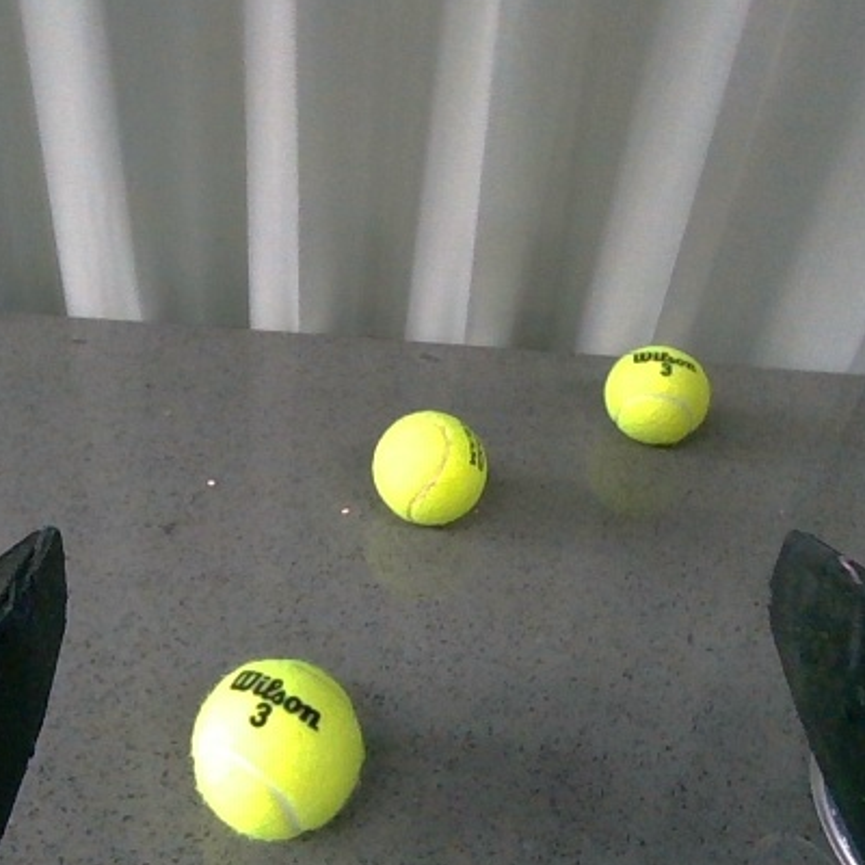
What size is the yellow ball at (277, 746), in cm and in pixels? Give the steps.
Actual span: about 6.4 cm
Edge pixels: (263, 661), (292, 836)
Span in the image = sqrt((292 - 263)^2 + (836 - 661)^2) = 177 px
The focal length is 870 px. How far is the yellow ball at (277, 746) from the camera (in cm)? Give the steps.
Depth = focal length * actual span / span in the image = 870 * 6.4 / 177 = 31.5 cm
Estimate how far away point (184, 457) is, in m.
0.561
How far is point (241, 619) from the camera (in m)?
0.444
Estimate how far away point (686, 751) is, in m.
0.389
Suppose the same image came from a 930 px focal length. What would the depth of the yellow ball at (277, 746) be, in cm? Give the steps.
Depth = focal length * actual span / span in the image = 930 * 6.4 / 177 = 33.6 cm
